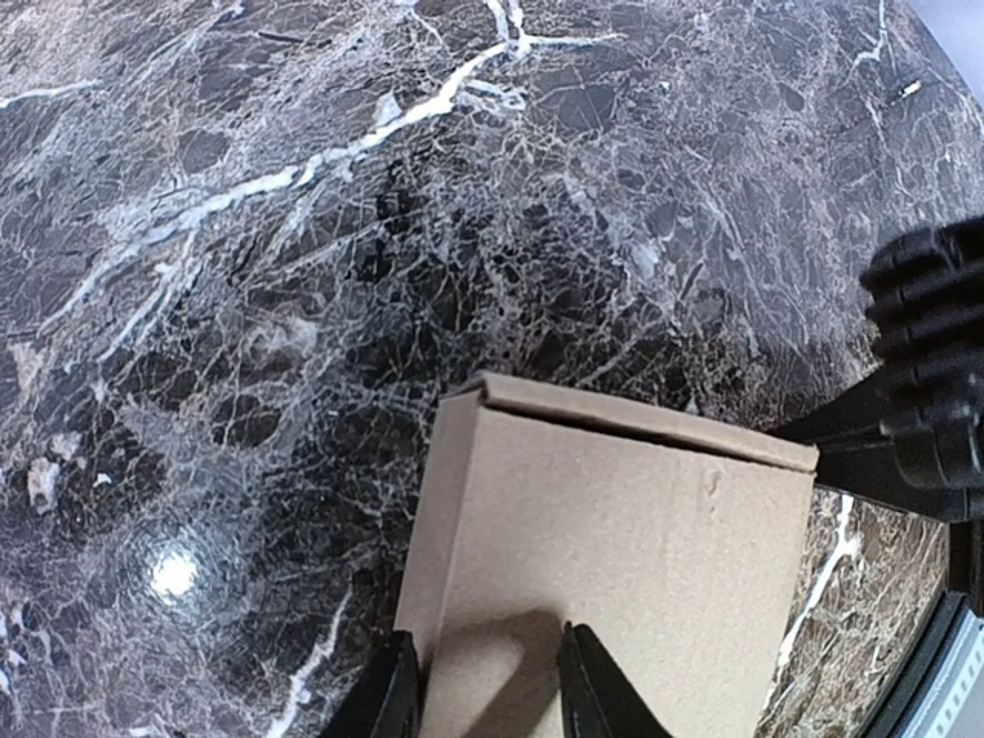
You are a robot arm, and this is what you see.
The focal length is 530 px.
Q1. What's the depth of the cardboard at pixel (637, 521) in this frame? A rough figure will do.
A1. Looks like 0.10 meters.

Q2. How far to the left or right of where the gripper is pointing is the cardboard at pixel (637, 521)? A rough figure will do.
A2. That's 0.03 meters right.

Q3. Which direction along the image's vertical axis must the gripper shift to point at the cardboard at pixel (637, 521)?
A3. Direction: up.

